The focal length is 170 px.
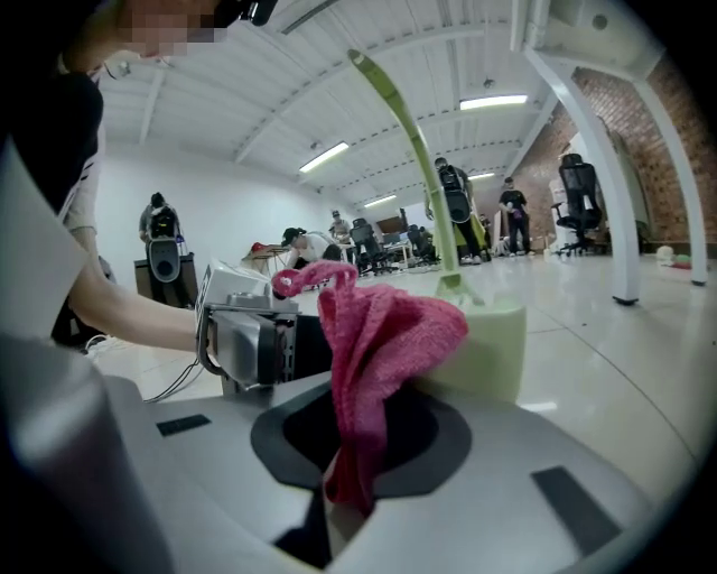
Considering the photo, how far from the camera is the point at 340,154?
3.246m

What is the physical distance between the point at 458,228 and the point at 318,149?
333.2 centimetres

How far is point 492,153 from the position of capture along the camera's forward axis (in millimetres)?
3243

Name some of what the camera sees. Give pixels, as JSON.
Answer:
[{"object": "red cloth", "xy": [381, 331]}]

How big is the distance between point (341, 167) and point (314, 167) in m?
0.749

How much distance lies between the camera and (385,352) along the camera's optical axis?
0.072 metres

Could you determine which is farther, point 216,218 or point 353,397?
point 216,218

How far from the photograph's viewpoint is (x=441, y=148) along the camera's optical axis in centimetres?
333.0

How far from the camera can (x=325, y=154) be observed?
8.963 ft

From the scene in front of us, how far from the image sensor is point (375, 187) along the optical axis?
5300mm

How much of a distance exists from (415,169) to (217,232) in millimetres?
5246

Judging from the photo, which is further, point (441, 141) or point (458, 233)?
point (441, 141)

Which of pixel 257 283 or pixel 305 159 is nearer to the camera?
pixel 257 283

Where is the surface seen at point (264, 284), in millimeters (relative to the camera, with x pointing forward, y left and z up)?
(165, 104, 2)

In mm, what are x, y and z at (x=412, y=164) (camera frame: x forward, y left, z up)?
(4059, -1406, 3456)

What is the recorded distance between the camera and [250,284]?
14.9 centimetres

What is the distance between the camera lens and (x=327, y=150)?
2674mm

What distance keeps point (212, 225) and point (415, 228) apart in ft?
14.803
